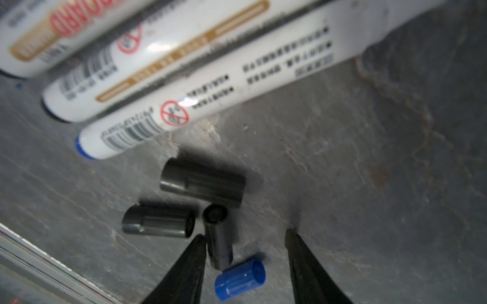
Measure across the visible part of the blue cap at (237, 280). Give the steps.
Physical size ≈ 3.3 cm
Edge pixels: (215, 290), (264, 269)
Size in pixels = √((264 - 215)² + (290 - 269)²) = 53 px
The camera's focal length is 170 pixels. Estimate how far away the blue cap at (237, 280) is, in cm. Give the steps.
Depth = focal length · physical size / size in pixels = 170 · 3.3 / 53 = 10.6 cm
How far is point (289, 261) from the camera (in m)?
0.095
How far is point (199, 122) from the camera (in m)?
0.069
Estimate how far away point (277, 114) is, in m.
0.064
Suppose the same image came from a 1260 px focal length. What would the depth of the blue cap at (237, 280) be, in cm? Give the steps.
Depth = focal length · physical size / size in pixels = 1260 · 3.3 / 53 = 78.5 cm
